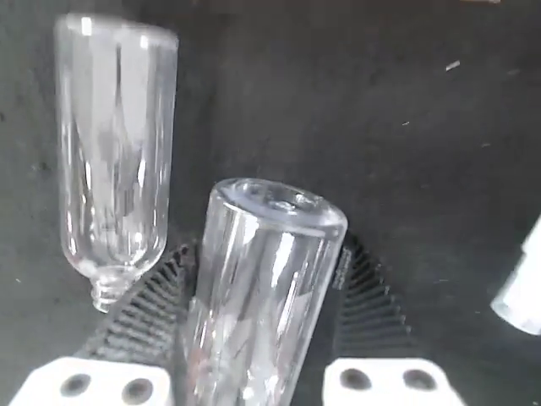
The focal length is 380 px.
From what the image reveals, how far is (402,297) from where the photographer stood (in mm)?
158

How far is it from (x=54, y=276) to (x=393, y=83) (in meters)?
0.19

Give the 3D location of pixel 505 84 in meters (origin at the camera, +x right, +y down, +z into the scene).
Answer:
(0.081, -0.039, 0.130)

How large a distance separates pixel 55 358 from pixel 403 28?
24.0cm

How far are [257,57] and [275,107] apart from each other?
0.02 metres

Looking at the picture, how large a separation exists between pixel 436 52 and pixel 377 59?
0.77 inches

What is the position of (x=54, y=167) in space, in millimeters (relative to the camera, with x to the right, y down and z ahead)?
(-102, -16, 186)

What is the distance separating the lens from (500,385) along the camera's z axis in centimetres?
15.7

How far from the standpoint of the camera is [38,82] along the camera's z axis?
0.18 metres

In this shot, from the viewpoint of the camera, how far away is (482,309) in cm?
15.1

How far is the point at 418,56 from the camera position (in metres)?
0.14

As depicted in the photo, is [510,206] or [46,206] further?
[46,206]

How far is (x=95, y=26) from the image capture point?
13.0cm

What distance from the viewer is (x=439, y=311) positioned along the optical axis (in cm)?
15.6

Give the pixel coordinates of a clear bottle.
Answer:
(254, 288)

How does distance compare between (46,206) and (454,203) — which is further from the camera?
(46,206)

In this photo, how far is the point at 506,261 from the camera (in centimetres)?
14.4
